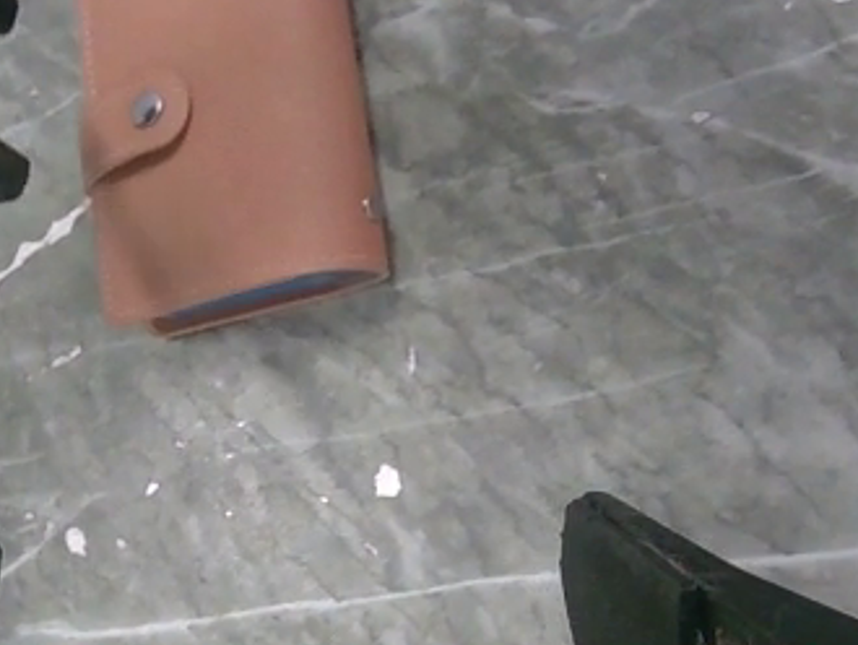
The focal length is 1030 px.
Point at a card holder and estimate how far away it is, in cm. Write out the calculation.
Location: (230, 172)
Endpoints: (81, 129), (361, 86)
Apparent size = sqrt((361 - 81)^2 + (129 - 86)^2) = 283 px
True size: about 7.6 cm
Distance from the camera = focal length * true size / apparent size = 1030 * 7.6 / 283 = 27.7 cm
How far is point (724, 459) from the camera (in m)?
0.218
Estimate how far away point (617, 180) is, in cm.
23.4
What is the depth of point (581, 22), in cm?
24.2
